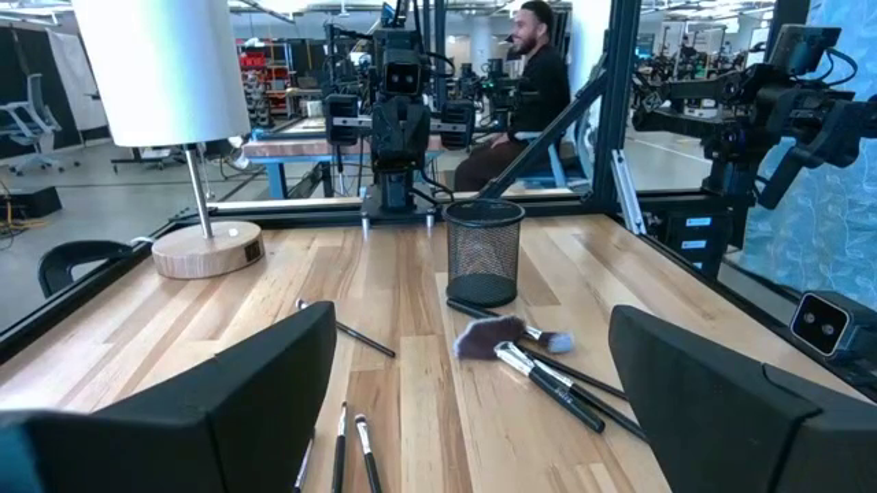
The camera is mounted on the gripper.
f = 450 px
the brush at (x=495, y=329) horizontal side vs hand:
right
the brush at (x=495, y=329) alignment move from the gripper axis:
right by 0.04 m, down by 0.16 m
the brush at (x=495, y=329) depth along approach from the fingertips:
0.27 m
